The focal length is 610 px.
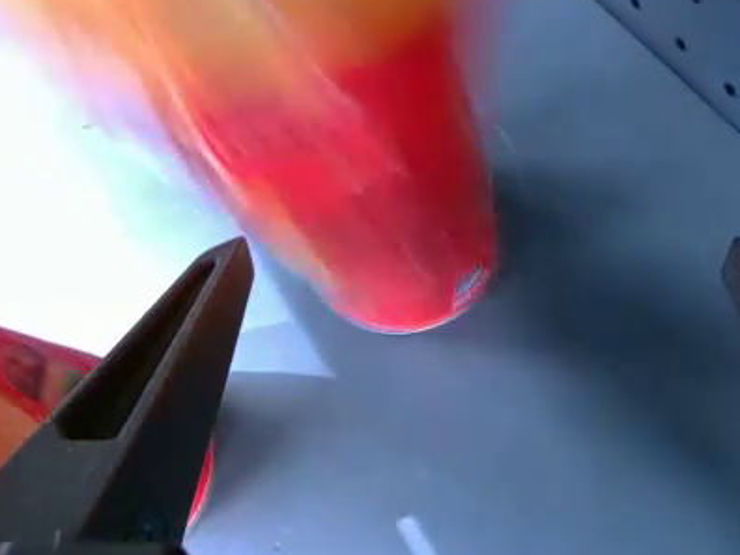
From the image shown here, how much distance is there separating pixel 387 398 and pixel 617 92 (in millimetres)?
143

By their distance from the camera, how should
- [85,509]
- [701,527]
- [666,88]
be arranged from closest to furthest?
[85,509] < [701,527] < [666,88]

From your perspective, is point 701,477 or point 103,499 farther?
point 701,477

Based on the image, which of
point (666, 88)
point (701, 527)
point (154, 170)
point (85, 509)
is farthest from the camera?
point (154, 170)

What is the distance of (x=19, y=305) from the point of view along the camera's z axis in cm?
26.0

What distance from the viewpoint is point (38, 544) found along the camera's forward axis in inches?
2.68

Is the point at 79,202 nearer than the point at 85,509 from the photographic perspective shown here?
No

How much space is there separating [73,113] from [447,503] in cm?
23.3

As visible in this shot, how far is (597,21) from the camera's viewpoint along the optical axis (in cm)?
23.5

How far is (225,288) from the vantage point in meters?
0.111

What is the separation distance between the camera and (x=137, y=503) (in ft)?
0.266

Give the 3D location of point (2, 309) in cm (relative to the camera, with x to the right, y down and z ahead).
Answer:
(-14.6, 1.3, 26.1)

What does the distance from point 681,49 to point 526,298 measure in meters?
0.106

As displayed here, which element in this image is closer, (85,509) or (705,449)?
(85,509)

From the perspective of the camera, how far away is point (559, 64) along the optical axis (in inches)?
9.19

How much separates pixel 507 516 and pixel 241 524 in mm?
87

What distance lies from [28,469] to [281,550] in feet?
0.466

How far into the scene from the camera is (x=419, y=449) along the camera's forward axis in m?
0.201

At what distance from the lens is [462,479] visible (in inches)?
7.68

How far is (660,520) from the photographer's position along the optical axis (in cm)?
17.8

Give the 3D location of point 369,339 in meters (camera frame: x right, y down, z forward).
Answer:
(0.000, 0.022, 0.217)

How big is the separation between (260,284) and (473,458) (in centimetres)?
10.0

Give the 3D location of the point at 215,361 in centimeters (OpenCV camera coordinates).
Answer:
(-2.6, 1.4, 10.7)
